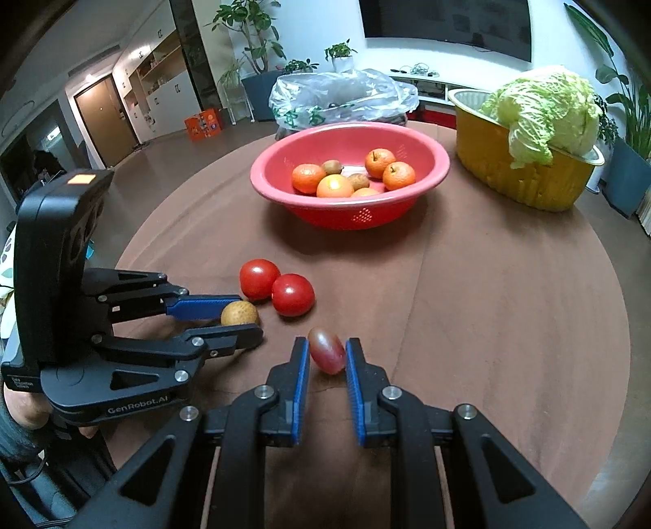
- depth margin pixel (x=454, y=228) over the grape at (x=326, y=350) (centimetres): 9.7
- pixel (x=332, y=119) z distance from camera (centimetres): 28.1
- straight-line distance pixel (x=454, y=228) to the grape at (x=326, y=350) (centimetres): 18.0
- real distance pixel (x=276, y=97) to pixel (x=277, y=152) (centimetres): 16.7
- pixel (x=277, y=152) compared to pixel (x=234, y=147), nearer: pixel (x=277, y=152)
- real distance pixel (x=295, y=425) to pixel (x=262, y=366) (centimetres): 9.9
